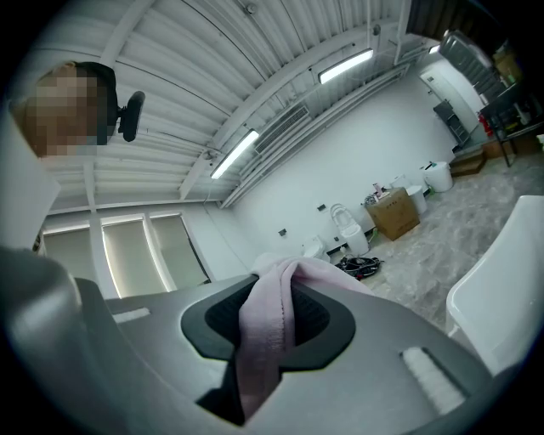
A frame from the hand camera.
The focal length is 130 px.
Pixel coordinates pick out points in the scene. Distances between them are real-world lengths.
The distance separating the spot at pixel (x=223, y=253) and the spot at pixel (x=303, y=153) is roughly 3.01 meters.
The spot at pixel (x=223, y=253) lies at roughly 2.84 meters from the camera.
The camera is separated from the spot at pixel (x=368, y=187) by 2.25 meters.
